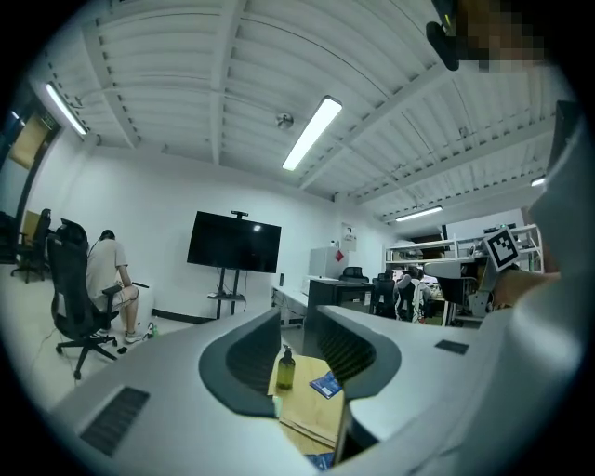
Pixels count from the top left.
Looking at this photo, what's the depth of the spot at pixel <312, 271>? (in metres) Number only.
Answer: 4.071
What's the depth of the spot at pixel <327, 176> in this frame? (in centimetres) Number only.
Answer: 425.7
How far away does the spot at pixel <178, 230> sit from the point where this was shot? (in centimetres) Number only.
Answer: 274.2
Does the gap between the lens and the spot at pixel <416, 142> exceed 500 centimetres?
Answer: No
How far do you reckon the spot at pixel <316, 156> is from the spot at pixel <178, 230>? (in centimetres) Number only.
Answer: 398.9
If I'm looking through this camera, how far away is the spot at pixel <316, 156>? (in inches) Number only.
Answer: 134.6
